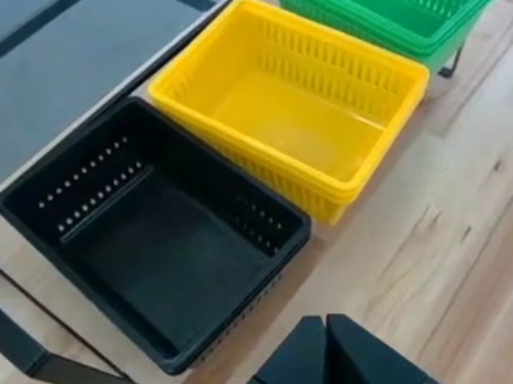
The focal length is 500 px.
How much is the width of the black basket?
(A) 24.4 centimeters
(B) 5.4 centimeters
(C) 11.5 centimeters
(C)

